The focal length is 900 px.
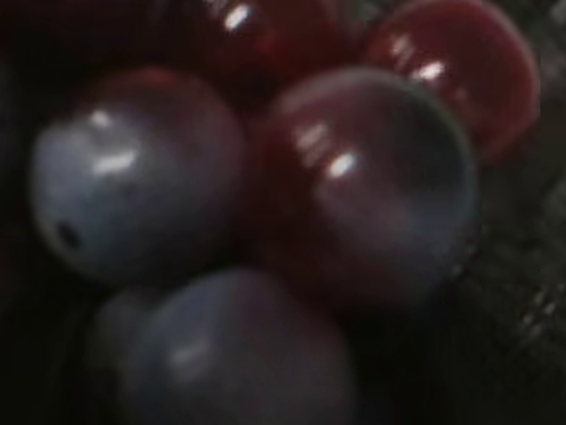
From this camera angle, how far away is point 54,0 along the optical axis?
0.09 m

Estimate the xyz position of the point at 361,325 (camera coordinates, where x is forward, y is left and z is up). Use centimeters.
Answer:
(9.4, -0.8, -1.1)

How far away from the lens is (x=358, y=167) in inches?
3.17

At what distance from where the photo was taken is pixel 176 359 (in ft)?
0.25

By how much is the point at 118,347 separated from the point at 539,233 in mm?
140

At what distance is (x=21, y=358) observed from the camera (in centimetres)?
8.6

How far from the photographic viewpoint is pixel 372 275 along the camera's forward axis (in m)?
0.08

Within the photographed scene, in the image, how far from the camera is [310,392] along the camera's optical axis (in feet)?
0.26

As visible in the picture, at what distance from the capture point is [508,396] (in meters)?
0.08

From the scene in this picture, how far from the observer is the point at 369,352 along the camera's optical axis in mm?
98

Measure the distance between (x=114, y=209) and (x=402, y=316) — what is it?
1.23 inches

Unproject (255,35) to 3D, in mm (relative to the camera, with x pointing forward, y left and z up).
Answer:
(101, 3, 20)

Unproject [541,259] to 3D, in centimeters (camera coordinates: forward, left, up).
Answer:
(20.8, -5.8, -1.0)

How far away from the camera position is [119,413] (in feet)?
0.26

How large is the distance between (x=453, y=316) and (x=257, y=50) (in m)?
0.04
